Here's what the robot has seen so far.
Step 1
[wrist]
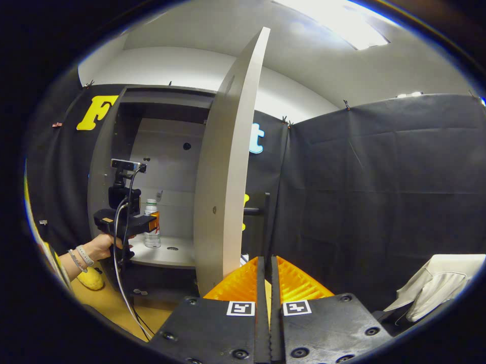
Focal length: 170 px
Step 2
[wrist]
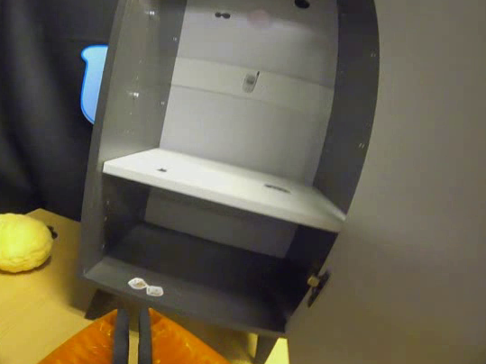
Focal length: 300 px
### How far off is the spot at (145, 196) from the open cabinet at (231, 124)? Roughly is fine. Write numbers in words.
Twenty-eight centimetres

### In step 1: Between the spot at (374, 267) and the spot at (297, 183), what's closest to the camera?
The spot at (374, 267)

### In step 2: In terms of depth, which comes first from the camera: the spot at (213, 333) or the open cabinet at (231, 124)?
The spot at (213, 333)

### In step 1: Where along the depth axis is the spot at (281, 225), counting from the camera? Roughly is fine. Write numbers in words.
One hundred one centimetres

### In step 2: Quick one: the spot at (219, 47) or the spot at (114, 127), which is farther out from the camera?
The spot at (219, 47)

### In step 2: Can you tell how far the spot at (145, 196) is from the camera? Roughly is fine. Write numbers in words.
Sixty-five centimetres

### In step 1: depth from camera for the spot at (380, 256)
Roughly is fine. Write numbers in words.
Forty-one centimetres

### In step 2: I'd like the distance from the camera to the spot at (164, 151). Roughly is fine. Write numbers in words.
Sixty-two centimetres

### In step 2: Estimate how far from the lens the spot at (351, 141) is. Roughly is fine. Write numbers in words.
Forty-eight centimetres

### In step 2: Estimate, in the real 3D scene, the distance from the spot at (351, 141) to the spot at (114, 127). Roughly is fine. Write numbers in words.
Thirty-nine centimetres

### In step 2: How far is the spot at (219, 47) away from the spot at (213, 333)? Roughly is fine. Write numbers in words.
Seventy-one centimetres

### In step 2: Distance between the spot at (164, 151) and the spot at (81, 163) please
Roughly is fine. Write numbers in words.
Thirty-seven centimetres

